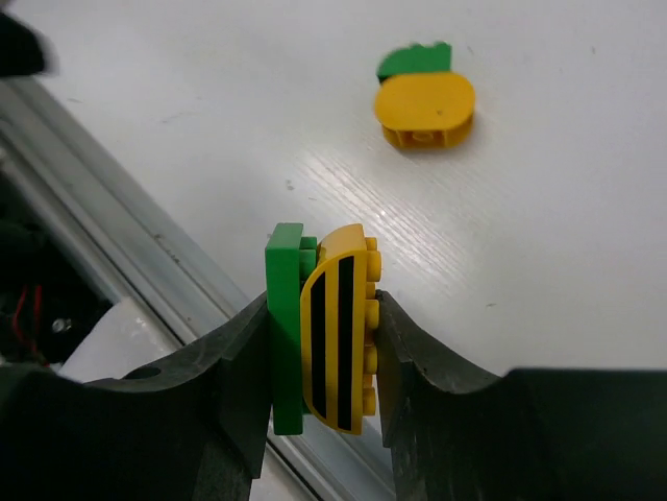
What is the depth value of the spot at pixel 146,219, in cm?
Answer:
around 34.0cm
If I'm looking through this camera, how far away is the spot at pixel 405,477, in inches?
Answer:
around 2.8in
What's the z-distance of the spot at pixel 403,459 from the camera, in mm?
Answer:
around 69mm
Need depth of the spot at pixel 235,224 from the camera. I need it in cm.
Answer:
around 31.3cm
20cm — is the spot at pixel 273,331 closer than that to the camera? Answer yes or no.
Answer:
yes
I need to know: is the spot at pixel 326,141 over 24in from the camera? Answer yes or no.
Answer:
no
